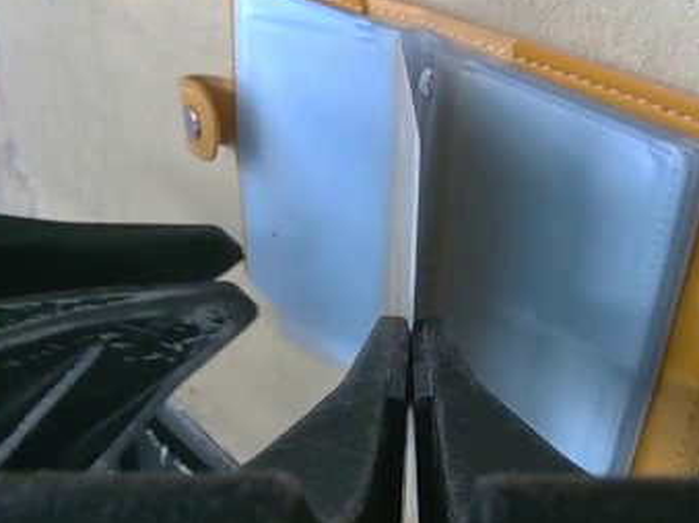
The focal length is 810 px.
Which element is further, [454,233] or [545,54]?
[454,233]

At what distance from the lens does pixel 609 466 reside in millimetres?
151

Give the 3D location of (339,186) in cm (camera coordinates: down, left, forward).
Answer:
(-1.9, 0.2, 20.3)

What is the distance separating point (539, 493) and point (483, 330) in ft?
0.46

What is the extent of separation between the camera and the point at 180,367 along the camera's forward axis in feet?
0.67

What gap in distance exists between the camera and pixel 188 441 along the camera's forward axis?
0.38 m

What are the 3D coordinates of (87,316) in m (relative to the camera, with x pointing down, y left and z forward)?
(0.012, 0.058, 0.186)

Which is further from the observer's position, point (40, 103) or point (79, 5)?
point (40, 103)

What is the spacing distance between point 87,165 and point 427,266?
9.63 inches

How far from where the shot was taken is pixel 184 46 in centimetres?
26.7

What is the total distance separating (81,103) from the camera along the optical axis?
1.184 ft

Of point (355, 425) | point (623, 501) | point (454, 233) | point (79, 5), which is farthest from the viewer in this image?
point (79, 5)

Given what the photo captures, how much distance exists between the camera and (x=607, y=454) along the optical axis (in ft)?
0.49

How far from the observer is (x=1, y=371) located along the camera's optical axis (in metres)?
0.19

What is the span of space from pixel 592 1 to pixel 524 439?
0.09 m

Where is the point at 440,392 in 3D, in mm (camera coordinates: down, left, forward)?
(17, -12, 103)

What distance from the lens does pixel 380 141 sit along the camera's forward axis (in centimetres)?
18.5

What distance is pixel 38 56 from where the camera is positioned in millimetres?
390

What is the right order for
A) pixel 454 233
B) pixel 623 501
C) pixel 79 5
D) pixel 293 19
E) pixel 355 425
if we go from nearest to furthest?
pixel 623 501 < pixel 355 425 < pixel 454 233 < pixel 293 19 < pixel 79 5

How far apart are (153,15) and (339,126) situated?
11.7 cm

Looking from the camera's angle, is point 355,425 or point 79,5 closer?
point 355,425

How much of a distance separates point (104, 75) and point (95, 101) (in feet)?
0.06

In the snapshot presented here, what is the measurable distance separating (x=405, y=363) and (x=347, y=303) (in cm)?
10.0
